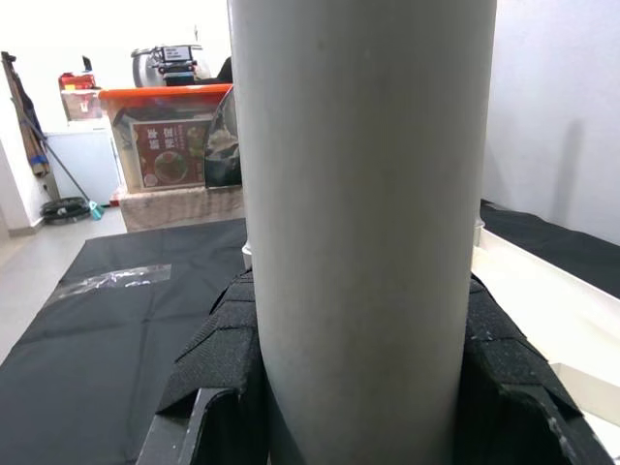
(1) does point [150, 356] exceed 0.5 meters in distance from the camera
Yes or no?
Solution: no
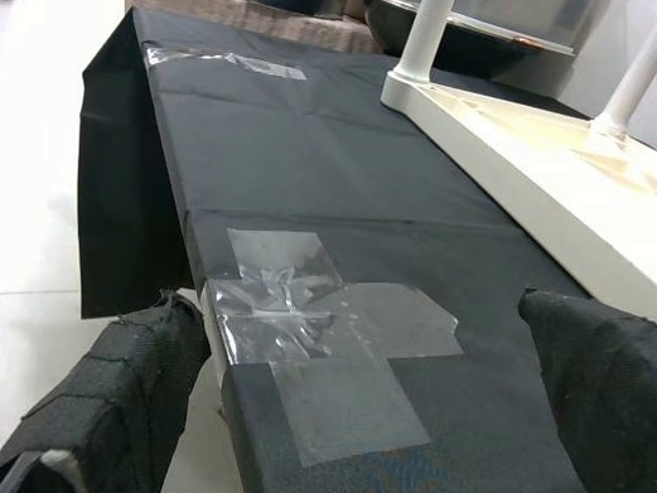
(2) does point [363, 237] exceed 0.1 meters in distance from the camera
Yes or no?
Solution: yes
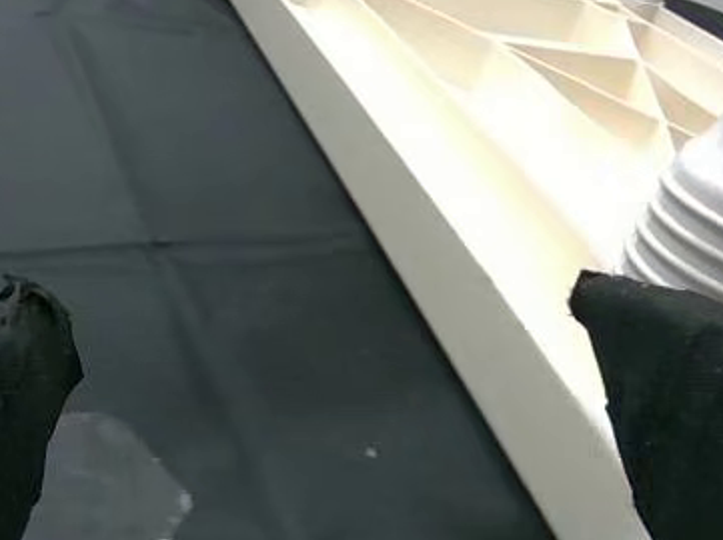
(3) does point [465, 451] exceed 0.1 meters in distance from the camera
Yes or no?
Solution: yes
